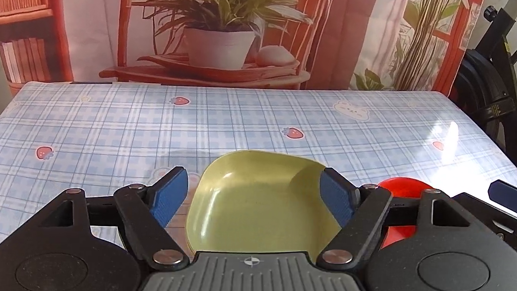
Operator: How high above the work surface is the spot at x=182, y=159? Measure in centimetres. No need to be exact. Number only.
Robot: 0
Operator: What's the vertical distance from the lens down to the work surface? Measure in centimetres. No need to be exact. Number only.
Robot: 26
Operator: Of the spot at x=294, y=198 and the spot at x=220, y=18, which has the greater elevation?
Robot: spot at x=220, y=18
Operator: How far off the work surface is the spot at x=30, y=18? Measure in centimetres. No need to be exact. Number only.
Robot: 11
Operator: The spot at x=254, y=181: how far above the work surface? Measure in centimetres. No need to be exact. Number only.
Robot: 2
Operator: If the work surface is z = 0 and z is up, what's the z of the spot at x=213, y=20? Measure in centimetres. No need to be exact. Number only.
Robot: 9
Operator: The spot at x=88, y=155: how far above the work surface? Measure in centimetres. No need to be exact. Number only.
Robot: 0
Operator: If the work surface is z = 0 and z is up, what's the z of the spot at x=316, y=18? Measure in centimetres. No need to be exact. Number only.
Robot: 11
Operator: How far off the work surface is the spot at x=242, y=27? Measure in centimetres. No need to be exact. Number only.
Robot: 7
